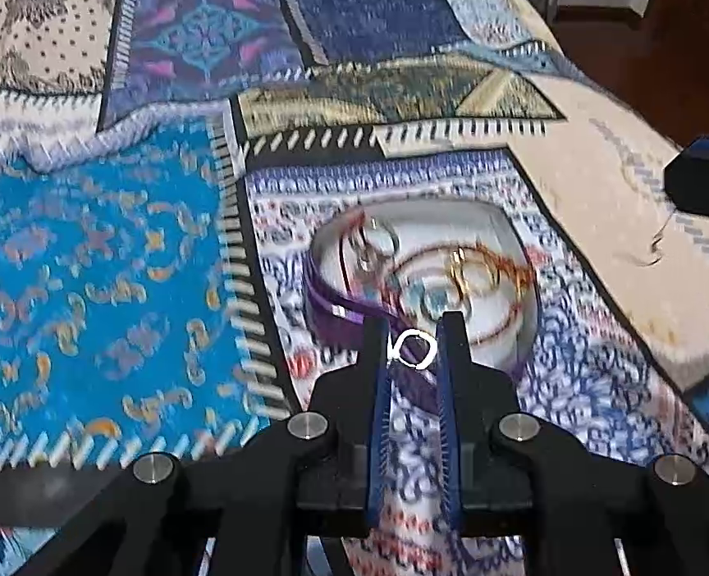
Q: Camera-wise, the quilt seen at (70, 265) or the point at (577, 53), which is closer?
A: quilt seen at (70, 265)
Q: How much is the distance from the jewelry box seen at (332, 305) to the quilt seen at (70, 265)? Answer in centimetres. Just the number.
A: 14.3
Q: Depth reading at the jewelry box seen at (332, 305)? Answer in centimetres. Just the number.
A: 19.4
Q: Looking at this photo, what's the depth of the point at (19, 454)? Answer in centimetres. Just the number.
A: 16.6
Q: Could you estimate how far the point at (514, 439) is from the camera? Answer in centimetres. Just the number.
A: 7.7
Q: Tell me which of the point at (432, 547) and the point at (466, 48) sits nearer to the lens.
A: point at (432, 547)
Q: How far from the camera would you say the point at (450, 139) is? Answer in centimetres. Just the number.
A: 30.5
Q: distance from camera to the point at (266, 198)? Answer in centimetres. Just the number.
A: 25.5
